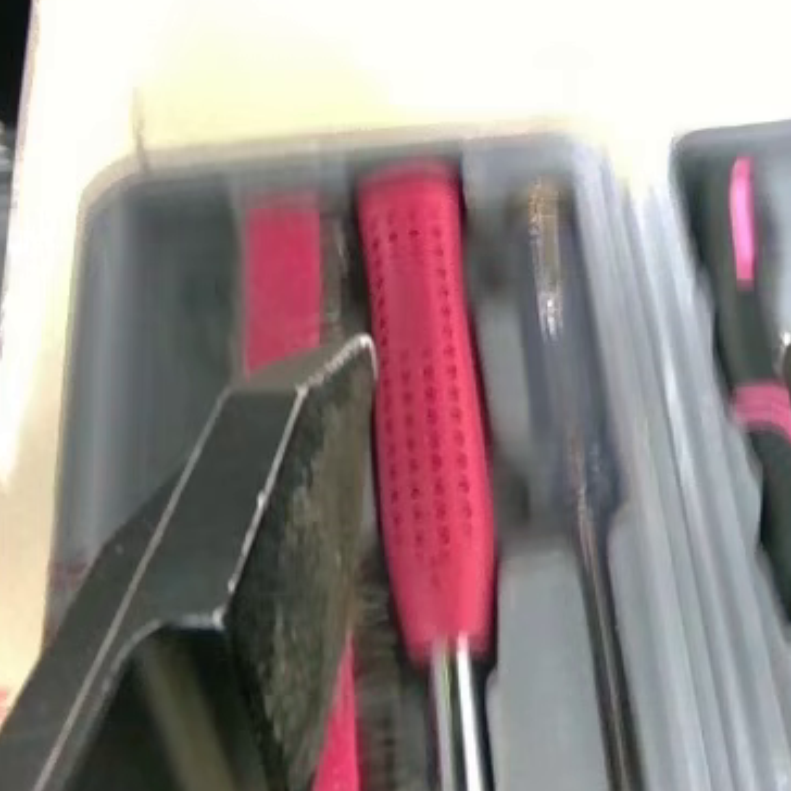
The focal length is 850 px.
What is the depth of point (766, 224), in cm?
19.3
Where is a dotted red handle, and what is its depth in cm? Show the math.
Position in the image: (433, 463)
Endpoints: (399, 170), (449, 639)
Span in the image = sqrt((449 - 399)^2 + (639 - 170)^2) = 472 px
Actual span ≈ 10.1 cm
Depth = focal length * actual span / span in the image = 850 * 10.1 / 472 = 18.2 cm
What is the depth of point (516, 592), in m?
0.164
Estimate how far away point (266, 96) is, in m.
0.229
